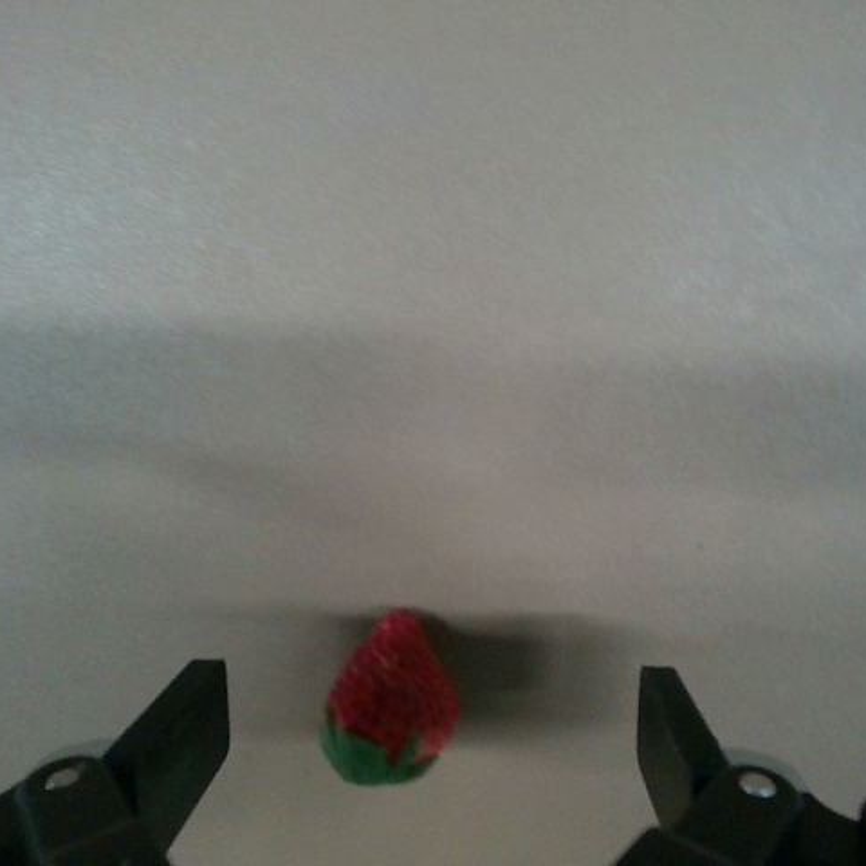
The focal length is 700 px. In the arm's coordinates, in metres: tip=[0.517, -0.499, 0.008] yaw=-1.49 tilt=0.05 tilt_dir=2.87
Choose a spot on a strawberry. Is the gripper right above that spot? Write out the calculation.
Strawberry: pixel (394, 708)
Spot straight below the gripper: (434, 705)
Error right in the picture ≈ -0.008 m
Error up in the picture ≈ 0.004 m
Picture right, in the arm's axes = (cos(yaw), sin(yaw)) = (cos(-1.49), sin(-1.49)) = (0.081, -0.997)
Picture up, in the arm's axes = (-sin(yaw), cos(yaw)) = (0.997, 0.081)
Move = error right × picture right + error up × picture up = -0.008 × (0.081, -0.997) + 0.004 × (0.997, 0.081) = (0.003, 0.008) m
Target = tip + move = (0.517, -0.499) + (0.003, 0.008) = (0.520, -0.491) m
Distance to move = √(0.003² + 0.008²) = 0.009 m
Lined up (within 0.02 m)? 0.009 < 0.02, so yes
